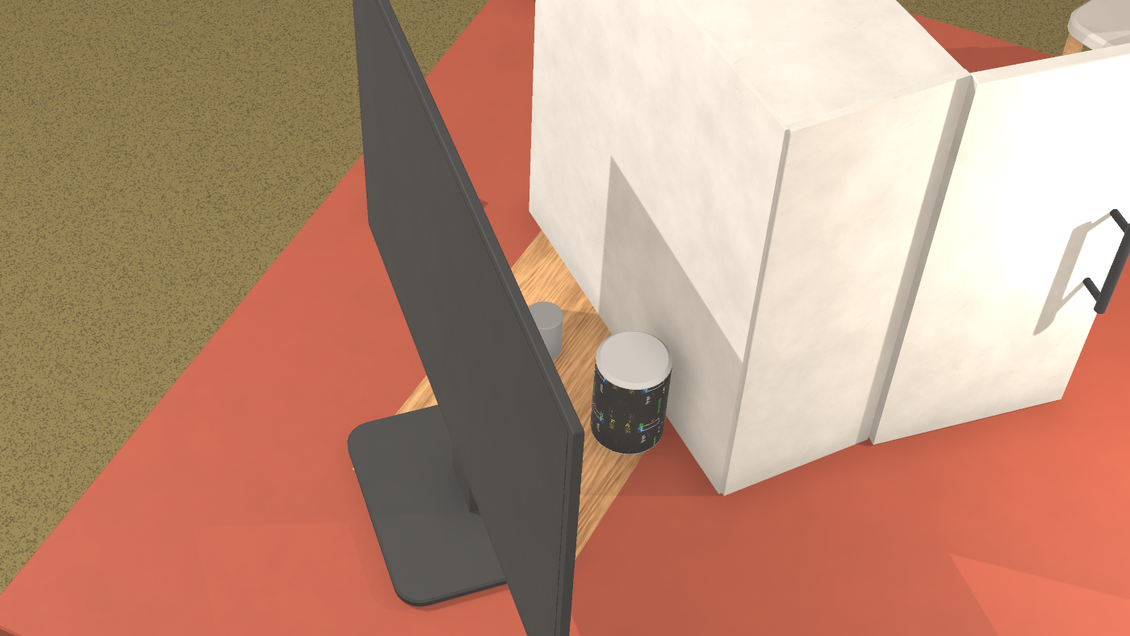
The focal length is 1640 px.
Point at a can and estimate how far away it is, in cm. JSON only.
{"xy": [630, 391], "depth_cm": 155.9}
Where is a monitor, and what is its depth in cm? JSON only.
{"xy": [465, 368], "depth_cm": 137.2}
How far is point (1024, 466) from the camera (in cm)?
164.6
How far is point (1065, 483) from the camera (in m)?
1.64
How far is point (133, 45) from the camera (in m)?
3.31
